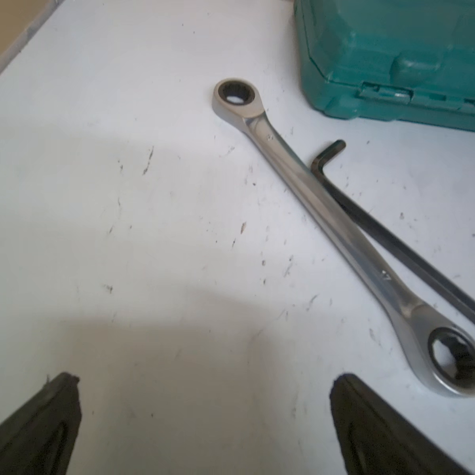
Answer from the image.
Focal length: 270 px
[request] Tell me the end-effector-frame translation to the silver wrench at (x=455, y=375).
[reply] Move the gripper 0.123 m to the right, 0.029 m down and 0.025 m forward.
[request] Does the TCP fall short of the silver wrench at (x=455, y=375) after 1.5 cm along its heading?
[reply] Yep.
